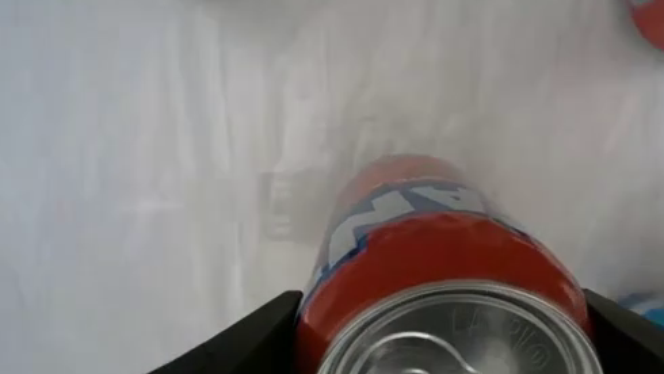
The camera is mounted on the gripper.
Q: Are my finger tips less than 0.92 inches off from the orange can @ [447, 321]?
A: No
